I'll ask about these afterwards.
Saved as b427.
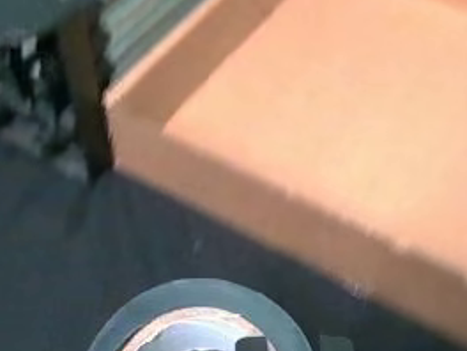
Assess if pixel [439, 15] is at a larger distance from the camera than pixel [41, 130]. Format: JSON {"answer": true}
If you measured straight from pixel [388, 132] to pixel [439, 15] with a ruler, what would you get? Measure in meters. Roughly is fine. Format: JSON {"answer_m": 0.10}
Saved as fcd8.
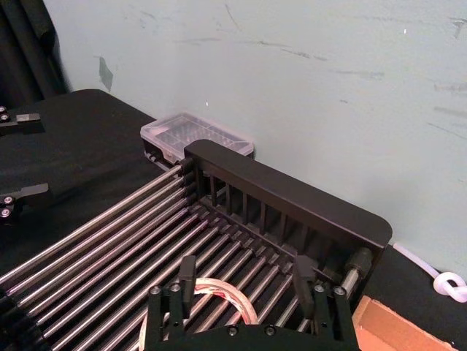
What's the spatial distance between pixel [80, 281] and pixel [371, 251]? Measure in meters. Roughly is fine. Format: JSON {"answer_m": 0.25}
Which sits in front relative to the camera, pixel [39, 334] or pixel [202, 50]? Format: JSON {"answer": "pixel [39, 334]"}
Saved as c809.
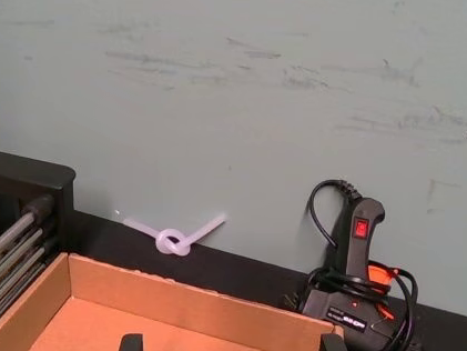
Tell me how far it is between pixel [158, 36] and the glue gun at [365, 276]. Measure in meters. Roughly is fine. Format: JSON {"answer_m": 0.23}
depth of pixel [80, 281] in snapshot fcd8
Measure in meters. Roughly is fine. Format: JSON {"answer_m": 0.26}
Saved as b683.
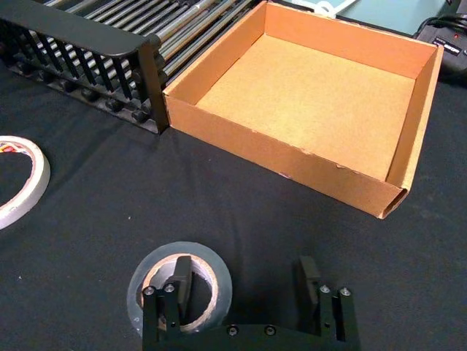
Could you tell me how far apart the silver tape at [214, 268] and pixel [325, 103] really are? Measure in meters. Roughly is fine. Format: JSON {"answer_m": 0.20}
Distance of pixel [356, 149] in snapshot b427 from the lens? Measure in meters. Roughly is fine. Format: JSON {"answer_m": 0.31}
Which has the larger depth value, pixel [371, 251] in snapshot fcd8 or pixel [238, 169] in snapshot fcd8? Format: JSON {"answer": "pixel [238, 169] in snapshot fcd8"}
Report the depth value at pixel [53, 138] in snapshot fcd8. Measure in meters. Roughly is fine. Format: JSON {"answer_m": 0.52}
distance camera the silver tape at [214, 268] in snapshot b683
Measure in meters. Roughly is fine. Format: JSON {"answer_m": 0.18}
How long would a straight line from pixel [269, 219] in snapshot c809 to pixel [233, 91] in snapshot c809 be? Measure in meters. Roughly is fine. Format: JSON {"answer_m": 0.11}
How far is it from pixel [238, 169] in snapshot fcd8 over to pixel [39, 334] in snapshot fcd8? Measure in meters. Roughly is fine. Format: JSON {"answer_m": 0.22}
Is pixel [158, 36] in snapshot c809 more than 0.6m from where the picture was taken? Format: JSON {"answer": false}
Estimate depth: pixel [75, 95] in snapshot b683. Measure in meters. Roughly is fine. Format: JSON {"answer_m": 0.29}
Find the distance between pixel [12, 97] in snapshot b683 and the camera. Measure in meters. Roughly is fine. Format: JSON {"answer_m": 0.29}
